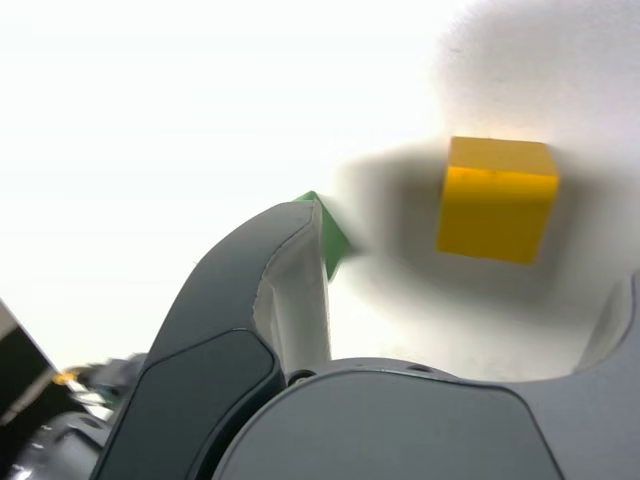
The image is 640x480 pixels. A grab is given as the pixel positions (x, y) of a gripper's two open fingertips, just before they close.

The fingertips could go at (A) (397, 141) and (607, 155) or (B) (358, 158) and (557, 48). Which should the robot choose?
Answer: A

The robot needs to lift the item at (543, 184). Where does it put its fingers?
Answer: [[417, 178], [562, 193]]

